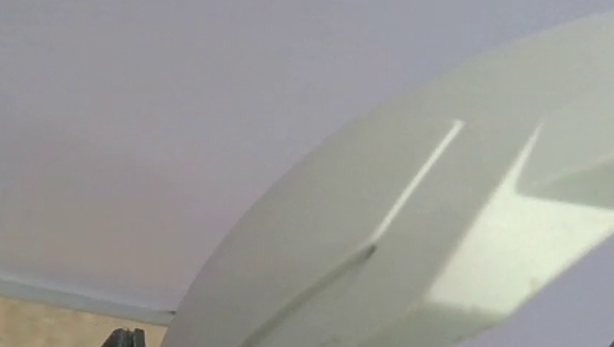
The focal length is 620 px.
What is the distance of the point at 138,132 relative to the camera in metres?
0.560

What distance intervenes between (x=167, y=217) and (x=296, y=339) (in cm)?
65.6

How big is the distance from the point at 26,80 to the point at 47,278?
35.2cm

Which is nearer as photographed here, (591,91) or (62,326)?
(591,91)

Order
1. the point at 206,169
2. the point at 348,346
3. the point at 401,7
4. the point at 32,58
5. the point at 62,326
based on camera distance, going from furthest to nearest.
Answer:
the point at 62,326, the point at 206,169, the point at 401,7, the point at 32,58, the point at 348,346

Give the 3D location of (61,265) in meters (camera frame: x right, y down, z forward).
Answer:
(-0.298, 0.110, 0.714)

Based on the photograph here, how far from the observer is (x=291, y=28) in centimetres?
51.5

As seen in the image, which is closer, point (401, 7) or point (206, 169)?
point (401, 7)

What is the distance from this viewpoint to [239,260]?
7.6 cm

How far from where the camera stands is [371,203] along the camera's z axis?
0.211 feet

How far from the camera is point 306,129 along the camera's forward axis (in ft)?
2.103

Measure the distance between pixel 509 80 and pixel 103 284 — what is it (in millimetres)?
795

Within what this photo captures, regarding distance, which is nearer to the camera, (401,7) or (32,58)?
(32,58)

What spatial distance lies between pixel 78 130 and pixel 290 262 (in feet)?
1.659

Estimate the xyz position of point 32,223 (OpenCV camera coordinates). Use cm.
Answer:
(-29.2, 5.2, 62.6)

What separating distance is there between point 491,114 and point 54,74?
1.520ft

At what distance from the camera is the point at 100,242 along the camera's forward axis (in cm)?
69.9

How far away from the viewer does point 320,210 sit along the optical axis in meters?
0.069

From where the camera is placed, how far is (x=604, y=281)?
2.426 feet

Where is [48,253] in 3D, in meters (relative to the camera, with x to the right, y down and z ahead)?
(-0.301, 0.092, 0.685)

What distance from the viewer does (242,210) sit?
2.420 ft

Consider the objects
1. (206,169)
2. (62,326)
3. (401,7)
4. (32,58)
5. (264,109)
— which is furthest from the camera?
(62,326)
